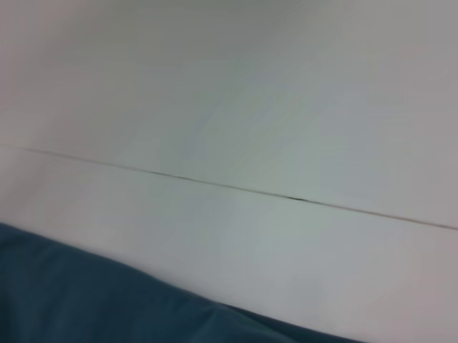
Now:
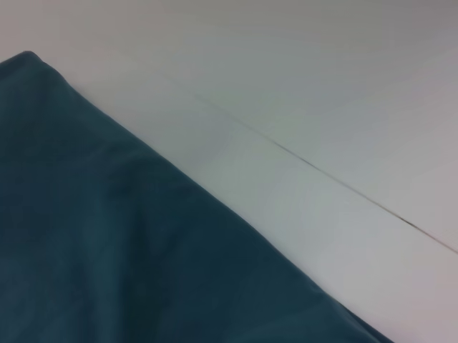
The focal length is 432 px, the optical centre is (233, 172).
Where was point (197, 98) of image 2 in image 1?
[63, 157]
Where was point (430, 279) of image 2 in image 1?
[332, 246]
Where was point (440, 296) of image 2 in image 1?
[346, 259]
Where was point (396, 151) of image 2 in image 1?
[273, 134]
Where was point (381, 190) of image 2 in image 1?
[266, 177]
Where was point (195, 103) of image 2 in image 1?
[61, 163]
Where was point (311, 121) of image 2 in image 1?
[184, 136]
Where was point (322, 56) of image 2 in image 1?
[183, 72]
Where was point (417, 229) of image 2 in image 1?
[309, 201]
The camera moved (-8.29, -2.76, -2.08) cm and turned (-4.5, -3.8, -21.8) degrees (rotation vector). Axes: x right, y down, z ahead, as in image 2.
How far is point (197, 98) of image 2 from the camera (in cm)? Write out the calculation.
Match in image 1: (63, 157)
Lens distortion: small
With the camera's turn undone = (63, 157) rotated by (4.5, 3.8, 21.8) degrees = (117, 68)
Parallax in x = 117 − 197 = -80 px
Pixels from centre = 117 − 233 = -116 px
Depth = (focal length × move right − pixels from centre × move ahead) / parallax = (432 × (-8.29) − (-116) × (-2.08)) / (-80) = (-3581.28 − 241.28) / (-80) = -3822.56 / (-80) = 47.8 cm
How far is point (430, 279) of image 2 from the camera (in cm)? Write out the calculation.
Match in image 1: (332, 246)
Lens distortion: small
With the camera's turn undone = (332, 246) rotated by (4.5, 3.8, 21.8) degrees = (332, 250)
Parallax in x = 332 − 430 = -98 px
Pixels from centre = 332 − 233 = 99 px
Depth = (focal length × move right − pixels from centre × move ahead) / parallax = (432 × (-8.29) − 99 × (-2.08)) / (-98) = (-3581.28 − (-205.92)) / (-98) = -3375.36 / (-98) = 34.4 cm
